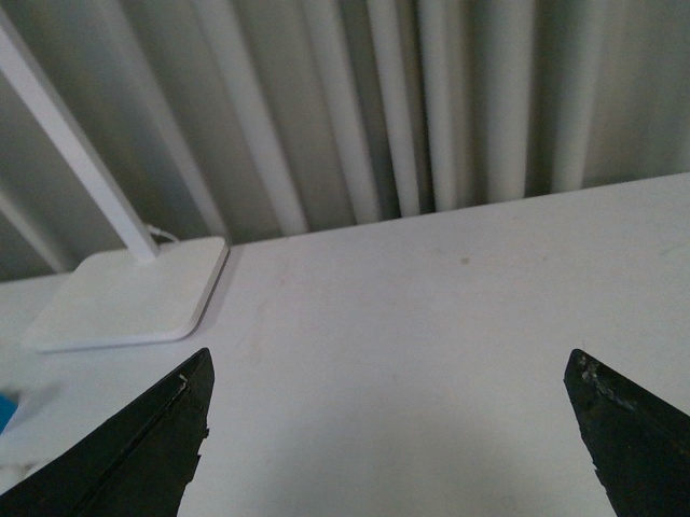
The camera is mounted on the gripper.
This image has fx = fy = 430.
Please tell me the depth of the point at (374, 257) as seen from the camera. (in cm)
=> 49.2 centimeters or so.
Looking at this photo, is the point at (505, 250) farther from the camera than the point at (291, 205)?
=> No.
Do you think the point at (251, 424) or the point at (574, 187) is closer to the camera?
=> The point at (251, 424), by the look of it.
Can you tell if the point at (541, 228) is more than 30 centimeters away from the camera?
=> Yes.
